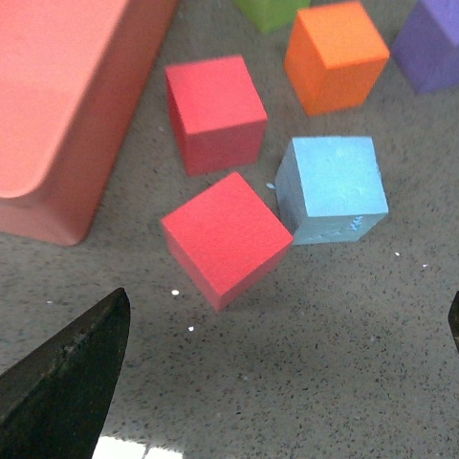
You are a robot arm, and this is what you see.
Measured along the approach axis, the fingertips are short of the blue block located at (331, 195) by 15.1 cm.
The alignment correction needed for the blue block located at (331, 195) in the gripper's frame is 4.4 cm to the right and 3.3 cm down.
